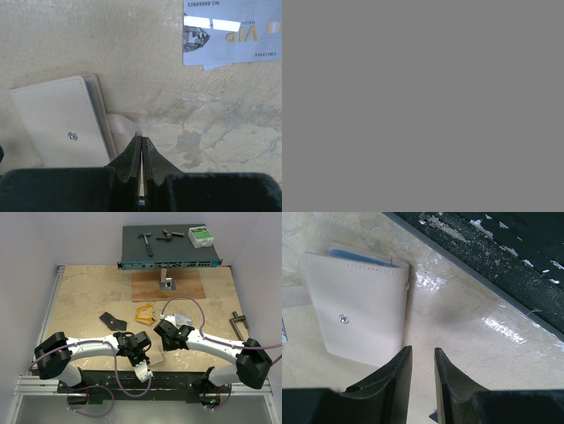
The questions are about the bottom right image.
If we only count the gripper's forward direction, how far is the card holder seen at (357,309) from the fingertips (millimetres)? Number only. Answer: 29
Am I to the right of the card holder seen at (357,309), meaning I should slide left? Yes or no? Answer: Yes.
